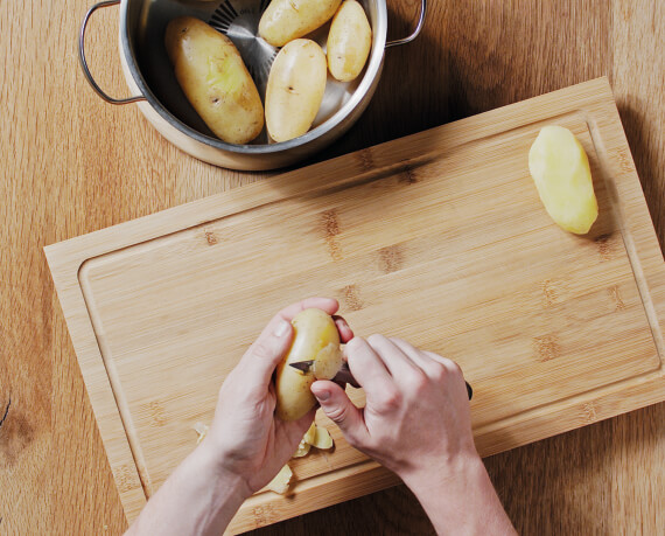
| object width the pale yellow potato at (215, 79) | 2 in |
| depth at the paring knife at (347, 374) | 29 in |
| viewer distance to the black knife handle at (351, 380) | 30 in |
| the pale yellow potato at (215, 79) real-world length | 5 in |
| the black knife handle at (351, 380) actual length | 4 in |
